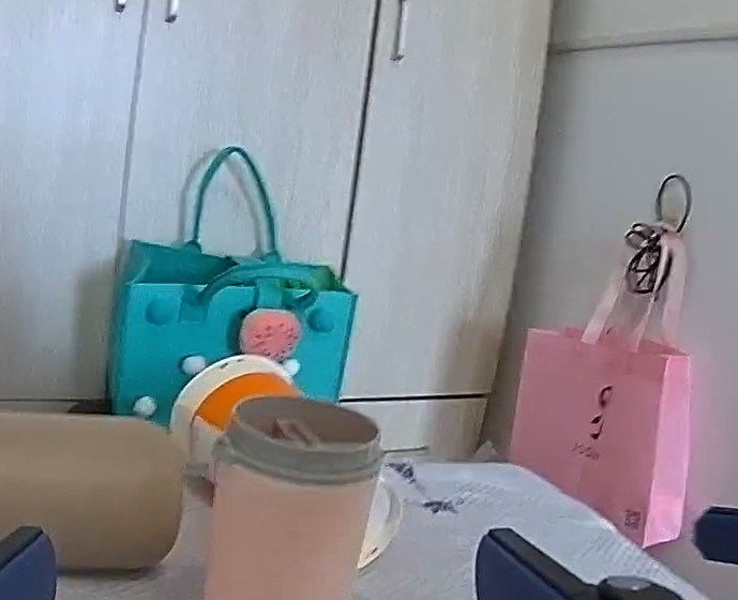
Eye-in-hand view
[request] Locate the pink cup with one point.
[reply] (286, 544)
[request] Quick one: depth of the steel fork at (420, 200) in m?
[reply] The camera can't see the steel fork from here.
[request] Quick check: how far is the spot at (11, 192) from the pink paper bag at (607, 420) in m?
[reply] About 0.863 meters.
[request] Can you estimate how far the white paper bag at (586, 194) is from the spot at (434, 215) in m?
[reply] I don't see the white paper bag anywhere in the frame.
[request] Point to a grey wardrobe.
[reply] (249, 13)
